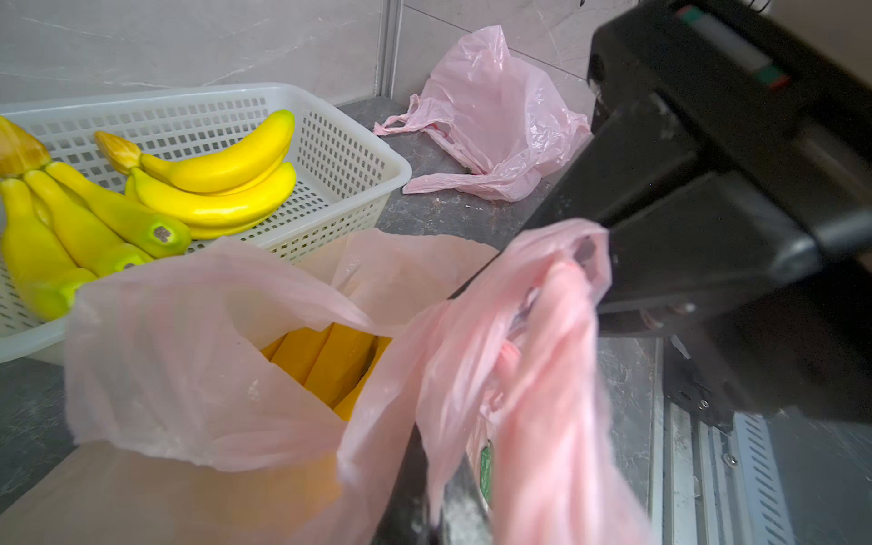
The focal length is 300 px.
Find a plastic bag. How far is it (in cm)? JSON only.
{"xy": [492, 110], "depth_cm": 58.8}
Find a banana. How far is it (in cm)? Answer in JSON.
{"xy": [204, 210], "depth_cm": 30.8}
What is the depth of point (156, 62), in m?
0.42
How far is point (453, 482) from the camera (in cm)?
6.3
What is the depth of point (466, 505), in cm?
5.9
